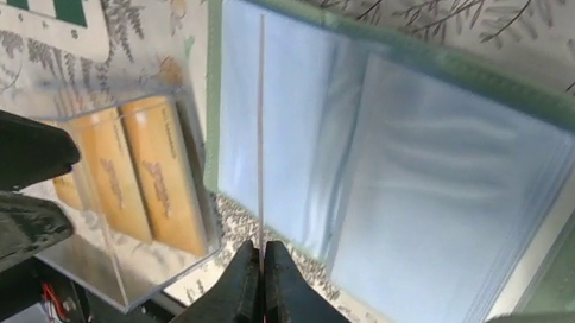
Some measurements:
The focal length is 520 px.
Dragging the orange-yellow credit card at pixel (155,137) to the left in the image: away from the centre or toward the centre?
A: away from the centre
B: toward the centre
=> A
Which way should the sage-green card holder at pixel (444,176) slide to reach the nearer side edge of the photo, left or right?
A: left
B: right
=> B
Sorting the image centre and the sage-green card holder at pixel (444,176) by x descending, which comes first, the centre or the object?
A: the object
B: the centre
=> A
